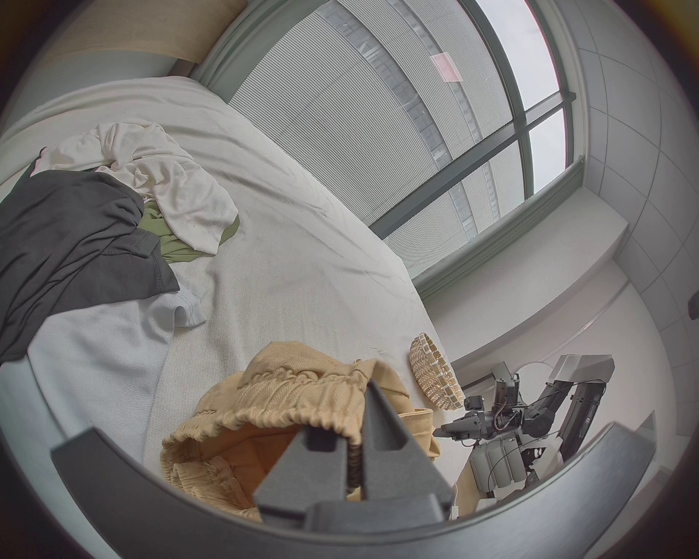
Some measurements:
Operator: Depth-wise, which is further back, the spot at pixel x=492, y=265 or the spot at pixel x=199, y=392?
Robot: The spot at pixel x=492, y=265
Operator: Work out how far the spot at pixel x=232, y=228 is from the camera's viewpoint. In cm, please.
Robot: 30.2 cm
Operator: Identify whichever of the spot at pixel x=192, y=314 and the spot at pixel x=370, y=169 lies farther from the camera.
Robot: The spot at pixel x=370, y=169
